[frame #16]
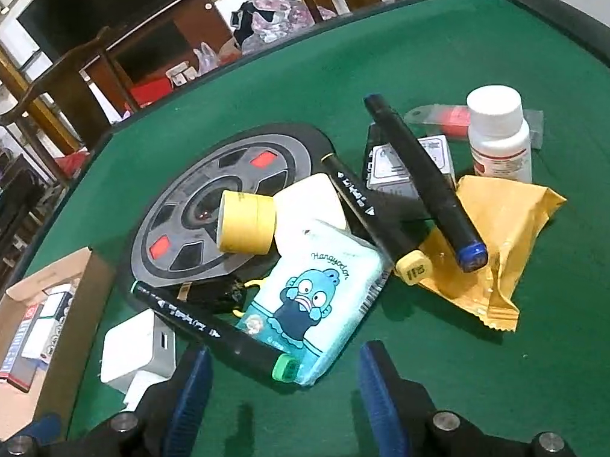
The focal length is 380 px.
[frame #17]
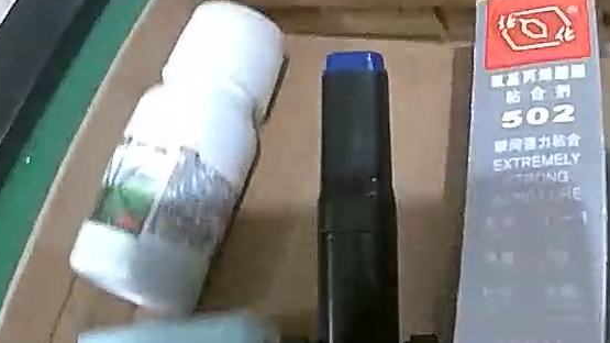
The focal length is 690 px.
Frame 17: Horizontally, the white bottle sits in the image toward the left.
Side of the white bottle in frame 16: right.
